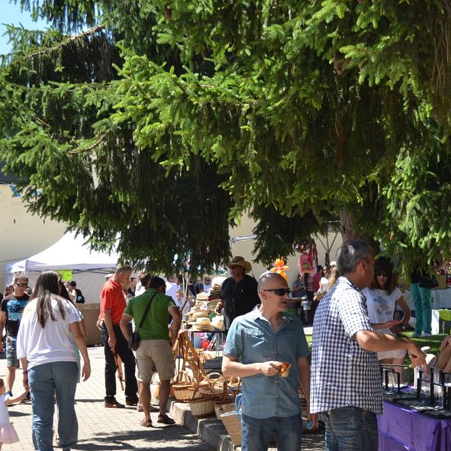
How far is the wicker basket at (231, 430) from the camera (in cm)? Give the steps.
Edge pixels: (224, 413), (240, 446)
Real size ≈ 39.4 cm
Size in the image = sqrt((240 - 224)^2 + (446 - 413)^2) = 37 px
Focal length ≈ 870 px
Distance = focal length * real size / size in the image = 870 * 39.4 / 37 = 926.4 cm
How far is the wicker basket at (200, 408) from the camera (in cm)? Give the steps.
Edge pixels: (189, 407), (215, 408)
Real size ≈ 33.2 cm
Size in the image = sqrt((215 - 189)^2 + (408 - 407)^2) = 26 px
Distance = focal length * real size / size in the image = 870 * 33.2 / 26 = 1110.9 cm
